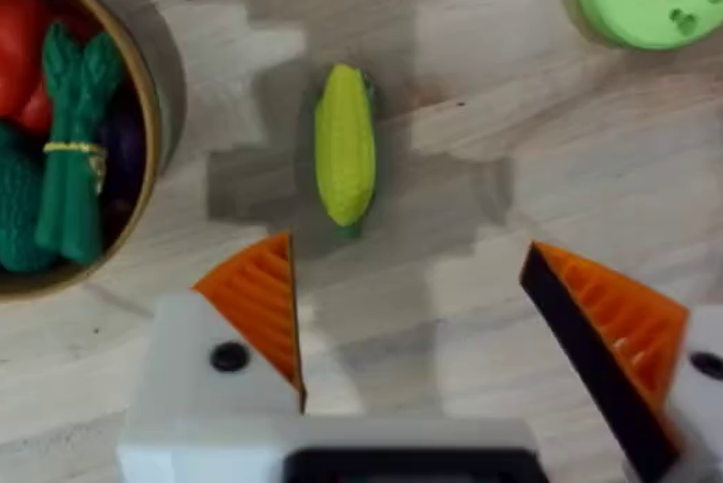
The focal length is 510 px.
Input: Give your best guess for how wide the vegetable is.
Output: ~3 centimeters
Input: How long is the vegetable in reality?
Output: ~9 centimeters
